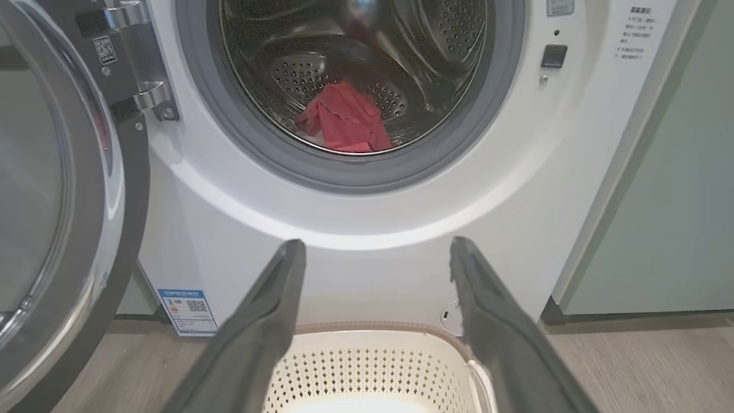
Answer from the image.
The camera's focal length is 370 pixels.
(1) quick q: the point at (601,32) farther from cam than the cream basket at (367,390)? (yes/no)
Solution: no
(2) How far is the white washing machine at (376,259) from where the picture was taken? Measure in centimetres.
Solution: 50.8 centimetres
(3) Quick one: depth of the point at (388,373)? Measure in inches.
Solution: 21.5 inches
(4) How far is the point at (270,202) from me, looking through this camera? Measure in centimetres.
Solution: 47.5 centimetres
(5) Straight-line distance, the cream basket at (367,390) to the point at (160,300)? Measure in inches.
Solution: 13.4 inches
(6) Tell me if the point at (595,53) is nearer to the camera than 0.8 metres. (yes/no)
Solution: yes
